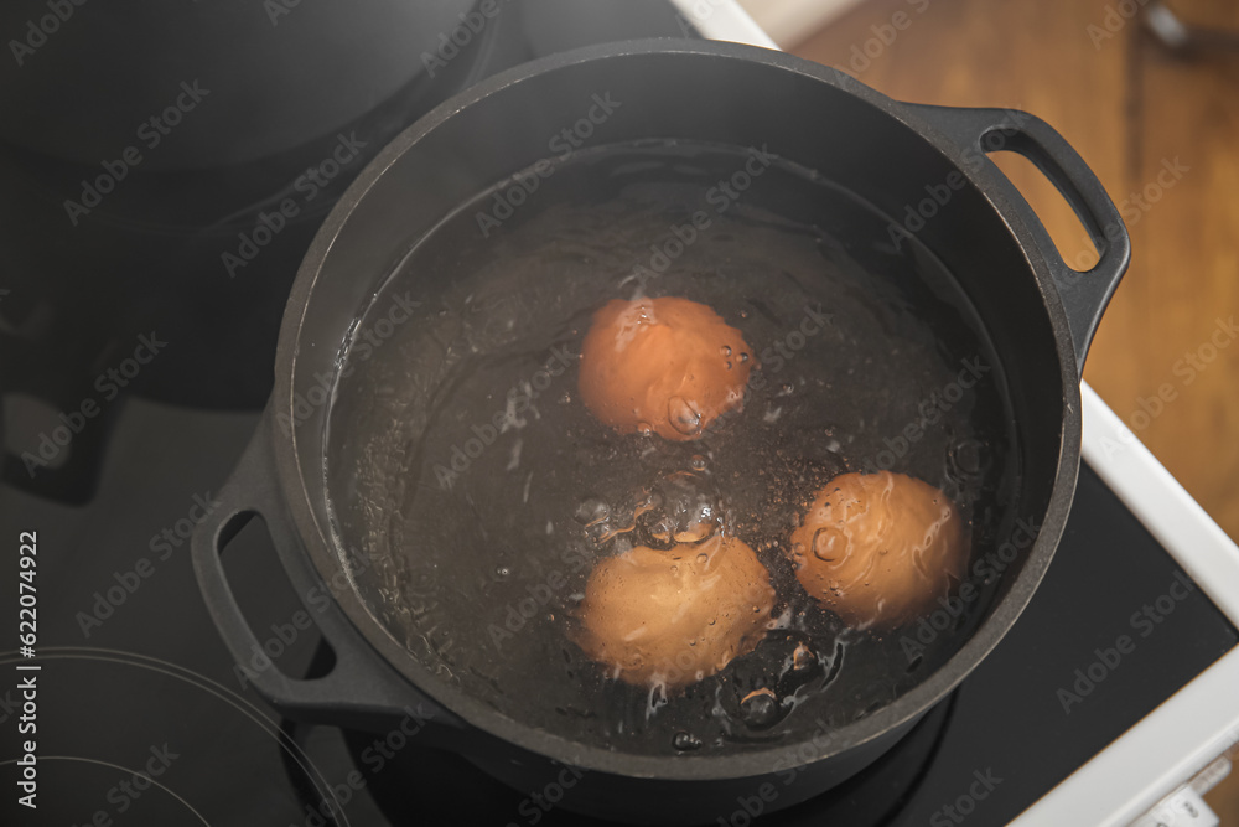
The picture puts the pot rim at a depth of 0.363 m.
The picture puts the brown egg at pixel column 674, row 611 at a depth of 0.441 m.
The picture puts the point at column 704, row 618 at a depth of 0.440 m.
The picture puts the point at column 514, row 277 at a depth of 0.495 m.
The picture puts the pot handle at pixel column 354, row 656 at a depth of 0.387 m.
The picture puts the point at column 478, row 368 at a depth of 0.482 m.
The point at column 332, row 27 is at a depth of 0.440 m.
distance from the pot rim at pixel column 677, row 764 to the brown egg at pixel column 674, row 611 is roughly 0.083 m
